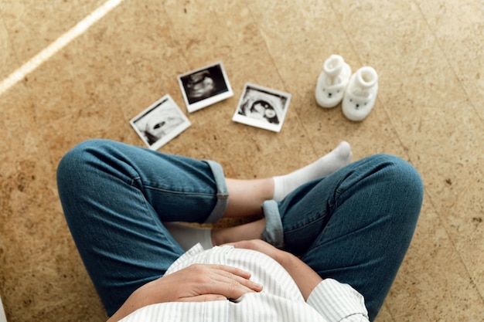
I'd like the distance from the camera to the white baby shoe at x=360, y=93.
A) 2.4m
B) 1.3m
B)
Tell me how far into the scene the pair of white baby booties sits, measured from the camera.
A) 0.9m
B) 1.4m
B)
which one closer to camera, the spot at x=259, y=85 or the rolled jeans cuff at x=219, y=192?
A) the rolled jeans cuff at x=219, y=192
B) the spot at x=259, y=85
A)
What's the distance to the spot at x=117, y=164 from the camera position?
A) 2.1m
B) 1.1m
B)
Camera-to-white sock at x=312, y=171 range?
A) 0.7m
B) 1.3m
B)
Could you estimate how far the spot at x=160, y=30 is from the camera?
A) 0.9m
B) 0.6m
C) 1.4m
D) 0.4m
C)
